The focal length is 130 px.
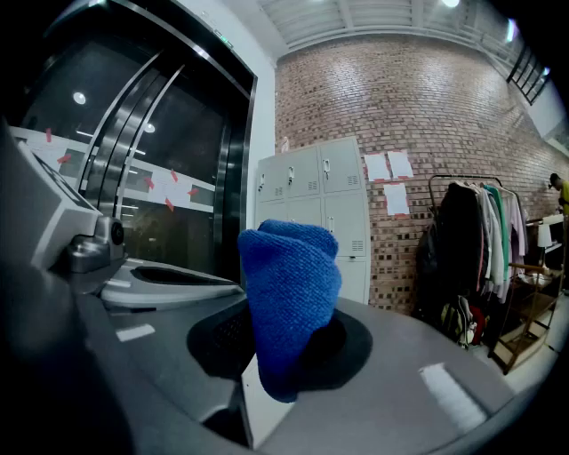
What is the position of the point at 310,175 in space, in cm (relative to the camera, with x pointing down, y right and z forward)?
(-38.5, 20.2, 99.7)

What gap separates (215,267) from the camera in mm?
1029

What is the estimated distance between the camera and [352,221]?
0.834 m

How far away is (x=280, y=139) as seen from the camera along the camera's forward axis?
1667mm

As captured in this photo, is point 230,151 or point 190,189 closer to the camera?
point 190,189

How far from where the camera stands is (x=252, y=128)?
121.7cm

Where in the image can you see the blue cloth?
(289, 293)

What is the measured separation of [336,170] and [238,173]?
2.643ft

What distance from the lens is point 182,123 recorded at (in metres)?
0.766

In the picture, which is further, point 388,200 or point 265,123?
point 265,123

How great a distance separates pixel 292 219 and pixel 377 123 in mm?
1487

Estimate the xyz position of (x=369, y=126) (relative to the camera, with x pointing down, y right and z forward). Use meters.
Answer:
(-1.108, 0.952, 1.160)

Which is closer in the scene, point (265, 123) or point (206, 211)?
point (206, 211)

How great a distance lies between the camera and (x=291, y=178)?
1071mm

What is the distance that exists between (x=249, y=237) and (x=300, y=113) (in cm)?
218.4

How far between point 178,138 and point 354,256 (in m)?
1.535

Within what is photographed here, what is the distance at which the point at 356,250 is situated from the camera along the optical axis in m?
0.807

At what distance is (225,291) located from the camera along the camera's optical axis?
99 millimetres
